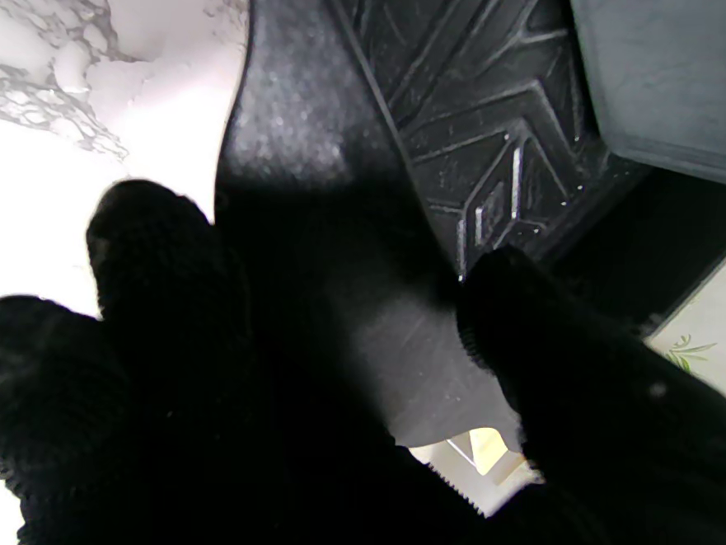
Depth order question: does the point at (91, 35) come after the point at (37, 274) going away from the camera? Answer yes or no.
no

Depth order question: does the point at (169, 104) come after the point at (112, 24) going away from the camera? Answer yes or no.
yes

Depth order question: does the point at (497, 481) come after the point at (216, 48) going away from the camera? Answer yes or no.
yes

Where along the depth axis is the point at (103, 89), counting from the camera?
approximately 20.9 centimeters

